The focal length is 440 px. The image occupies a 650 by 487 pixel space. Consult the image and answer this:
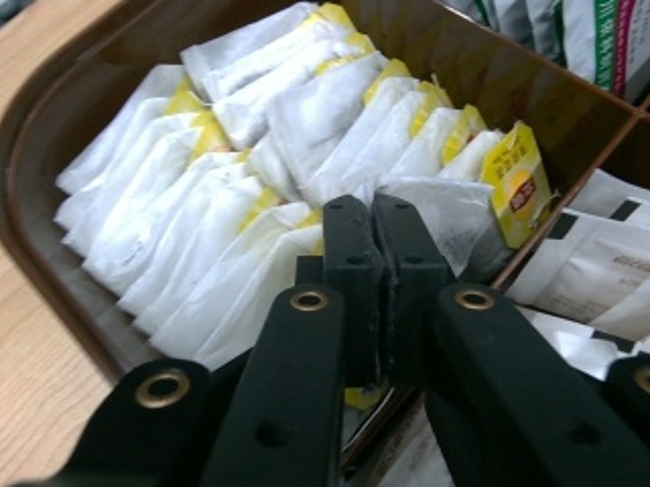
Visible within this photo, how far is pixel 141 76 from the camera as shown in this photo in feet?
0.470

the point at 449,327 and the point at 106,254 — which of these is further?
the point at 106,254

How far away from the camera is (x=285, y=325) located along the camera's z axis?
70 millimetres

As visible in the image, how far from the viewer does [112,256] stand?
0.414ft

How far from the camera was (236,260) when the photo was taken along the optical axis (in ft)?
0.415

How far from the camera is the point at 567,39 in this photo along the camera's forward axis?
0.356ft

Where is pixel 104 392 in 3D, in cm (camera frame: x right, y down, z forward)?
(-7.6, 5.1, 15.2)

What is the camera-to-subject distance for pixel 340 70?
144mm

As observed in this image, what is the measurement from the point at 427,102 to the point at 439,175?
0.029 m

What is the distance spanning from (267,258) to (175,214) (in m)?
0.030

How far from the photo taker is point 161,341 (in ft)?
0.385

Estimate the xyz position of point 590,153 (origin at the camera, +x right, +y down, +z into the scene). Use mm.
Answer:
(74, -25, 121)

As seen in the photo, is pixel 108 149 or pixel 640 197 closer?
pixel 640 197

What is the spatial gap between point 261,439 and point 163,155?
10.9 centimetres

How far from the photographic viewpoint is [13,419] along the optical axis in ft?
0.501

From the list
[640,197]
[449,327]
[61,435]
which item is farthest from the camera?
[61,435]
